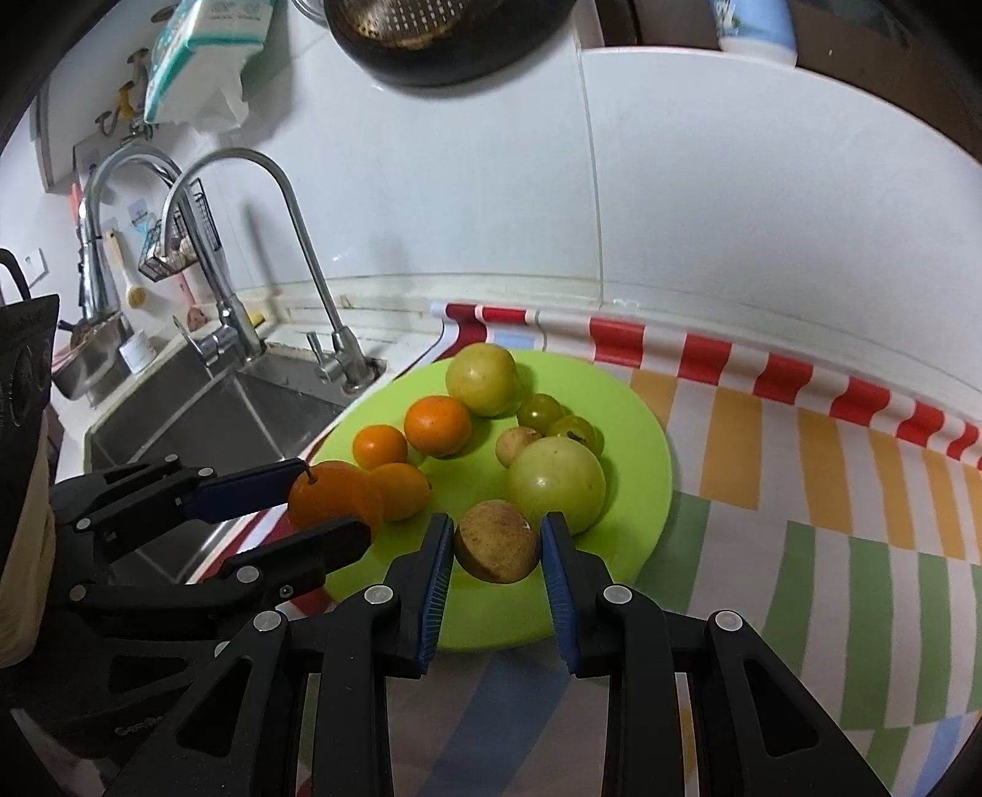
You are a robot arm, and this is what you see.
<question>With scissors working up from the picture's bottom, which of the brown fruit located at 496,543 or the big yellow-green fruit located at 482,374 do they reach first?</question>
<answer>the brown fruit</answer>
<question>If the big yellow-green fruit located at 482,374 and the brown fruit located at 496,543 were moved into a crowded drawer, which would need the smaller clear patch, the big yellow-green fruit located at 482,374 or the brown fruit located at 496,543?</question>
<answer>the brown fruit</answer>
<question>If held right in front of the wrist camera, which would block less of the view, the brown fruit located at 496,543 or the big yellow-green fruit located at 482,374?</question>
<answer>the brown fruit</answer>
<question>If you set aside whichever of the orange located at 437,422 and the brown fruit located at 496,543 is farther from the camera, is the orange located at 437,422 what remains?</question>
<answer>no</answer>
